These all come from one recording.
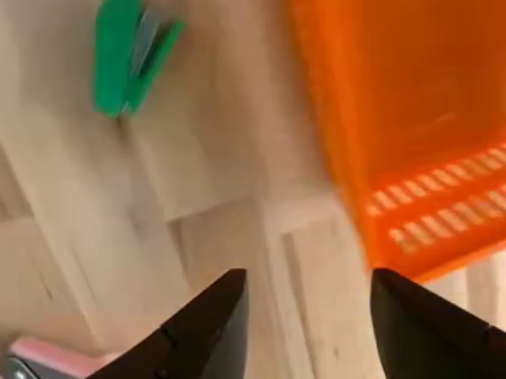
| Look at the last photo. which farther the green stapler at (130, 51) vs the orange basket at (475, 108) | orange basket |
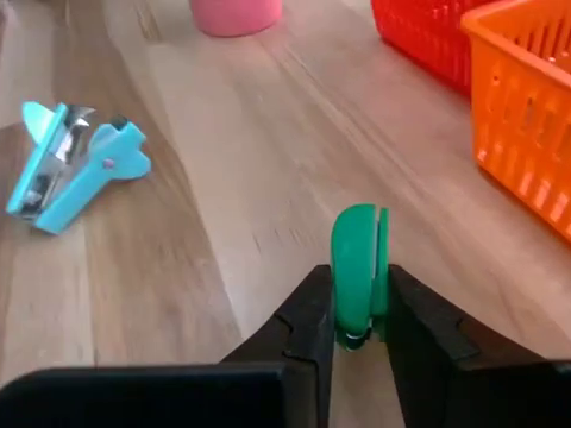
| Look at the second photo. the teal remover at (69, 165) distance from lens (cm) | 15.6 |
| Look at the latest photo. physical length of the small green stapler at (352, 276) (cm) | 3.9 |
